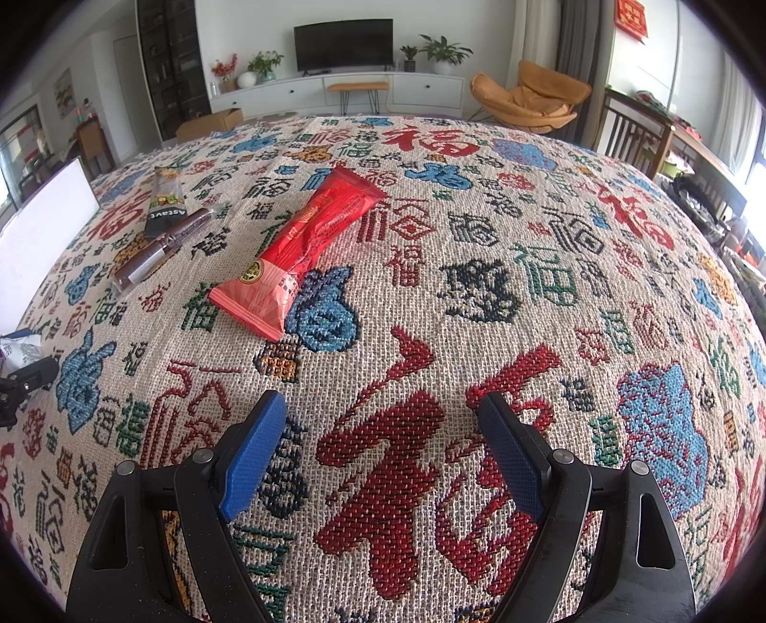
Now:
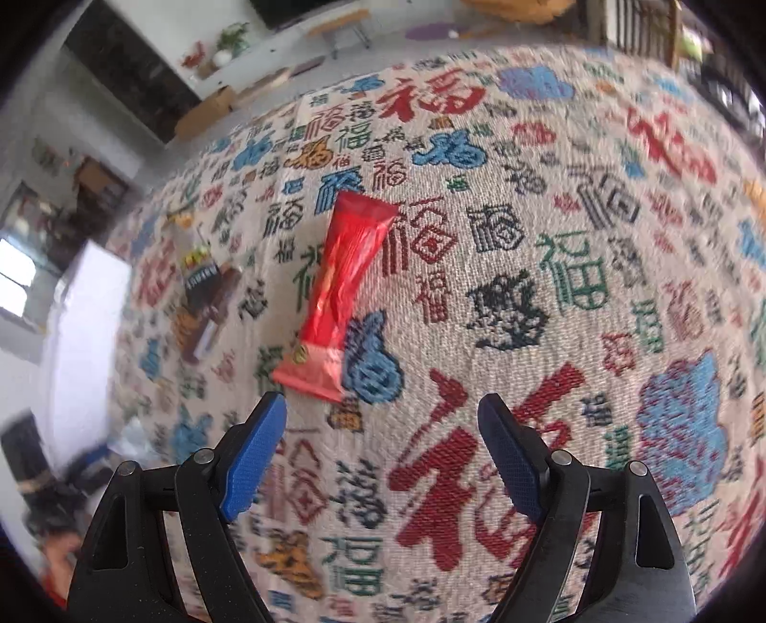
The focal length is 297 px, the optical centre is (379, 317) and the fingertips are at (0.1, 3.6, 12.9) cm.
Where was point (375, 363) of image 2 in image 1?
[330, 311]
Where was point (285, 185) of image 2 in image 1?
[279, 167]
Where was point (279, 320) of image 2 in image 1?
[233, 260]
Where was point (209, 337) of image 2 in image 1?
[152, 264]
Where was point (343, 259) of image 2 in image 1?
[328, 204]
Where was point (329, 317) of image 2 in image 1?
[298, 245]
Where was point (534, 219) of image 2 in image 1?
[509, 232]
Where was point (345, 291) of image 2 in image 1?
[321, 231]
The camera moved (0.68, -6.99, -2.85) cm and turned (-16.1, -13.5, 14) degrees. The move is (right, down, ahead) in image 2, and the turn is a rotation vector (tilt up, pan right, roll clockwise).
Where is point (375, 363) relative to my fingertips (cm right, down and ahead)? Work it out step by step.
Match in image 1: (330, 311)
Lens distortion: small
With the camera's turn undone = (330, 311) rotated by (16.1, 13.5, -14) degrees = (389, 230)
Shift in y = 230 - 363 = -133 px
Pixels from centre = 230 - 317 = -87 px
Depth = (focal length * move down - pixels from centre * move ahead) / shift = (297 * (-6.99) - (-87) * (-2.85)) / (-133) = (-2076.03 - 247.95) / (-133) = -2323.98 / (-133) = 17.5 cm
Right of the camera = (x - centre x) * depth / focal length = (375 - 379) * 17.5 / 297 = -0.2 cm
Down from the camera = (y - centre y) * depth / focal length = (363 - 317) * 17.5 / 297 = 2.7 cm
From the fingertips = (right, down, depth) - fingertips = (-0.2, 2.7, 17.5) - (0.1, 3.6, 12.9) = (-0.3, -0.9, 4.6) cm
Between the fingers? no
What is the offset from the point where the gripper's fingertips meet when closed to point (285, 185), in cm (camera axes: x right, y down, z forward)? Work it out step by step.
Match in image 1: (279, 167)
Lens distortion: large, but it mostly cancels out here
With the camera's turn undone = (279, 167) rotated by (16.1, 13.5, -14) degrees = (293, 85)
Shift in y = 85 - 185 = -100 px
Pixels from centre = 85 - 317 = -232 px
Depth = (focal length * move down - pixels from centre * move ahead) / shift = (297 * (-6.99) - (-232) * (-2.85)) / (-100) = (-2076.03 - 661.2) / (-100) = -2737.23 / (-100) = 27.4 cm
Right of the camera ~ -9.7 cm
Down from the camera ~ -13.6 cm
From the fingertips = (right, down, depth) - fingertips = (-9.7, -13.6, 27.4) - (0.1, 3.6, 12.9) = (-9.8, -17.2, 14.5) cm
Between the fingers? no
